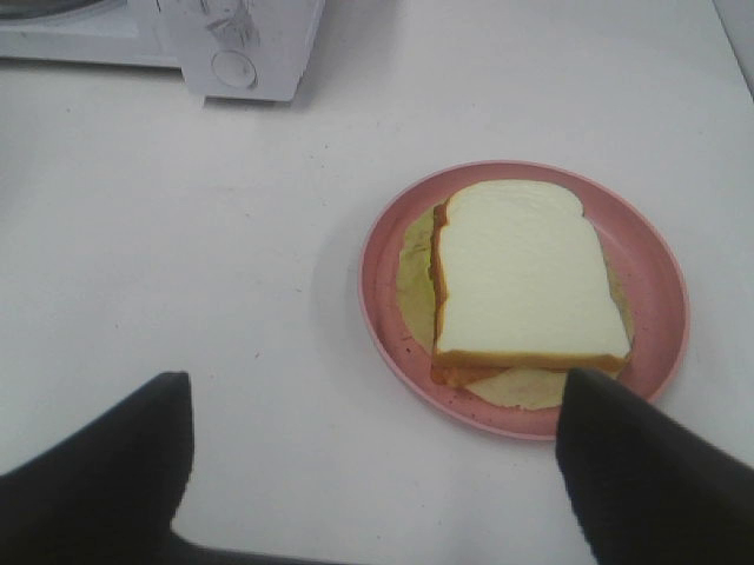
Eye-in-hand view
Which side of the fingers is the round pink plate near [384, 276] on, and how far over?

Right 0.011 metres.

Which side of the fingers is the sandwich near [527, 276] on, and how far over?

Right 0.096 metres.

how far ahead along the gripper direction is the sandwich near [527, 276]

0.228 metres.

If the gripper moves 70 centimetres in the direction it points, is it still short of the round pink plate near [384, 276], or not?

No.

